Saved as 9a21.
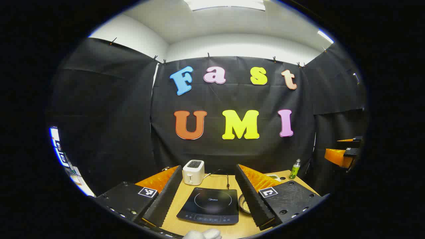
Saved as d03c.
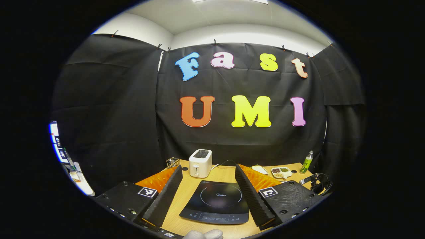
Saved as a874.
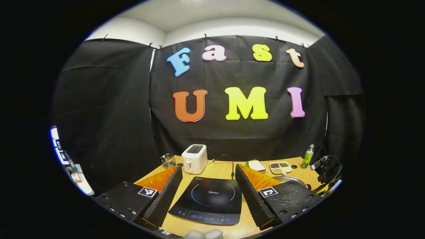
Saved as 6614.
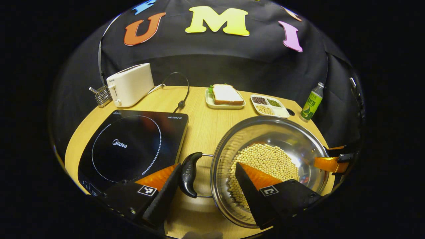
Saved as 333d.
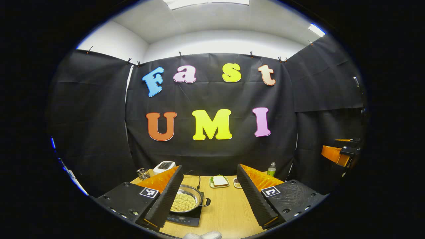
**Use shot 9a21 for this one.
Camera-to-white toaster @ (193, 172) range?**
23.6 inches

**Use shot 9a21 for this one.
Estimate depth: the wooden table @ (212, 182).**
25.8 inches

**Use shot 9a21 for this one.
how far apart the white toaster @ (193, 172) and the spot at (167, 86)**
36.5 inches

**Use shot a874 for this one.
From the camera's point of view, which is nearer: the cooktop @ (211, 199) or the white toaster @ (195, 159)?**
the cooktop

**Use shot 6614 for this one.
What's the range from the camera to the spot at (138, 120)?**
8.1 inches

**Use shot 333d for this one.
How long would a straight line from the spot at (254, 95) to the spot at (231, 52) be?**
26.8 inches

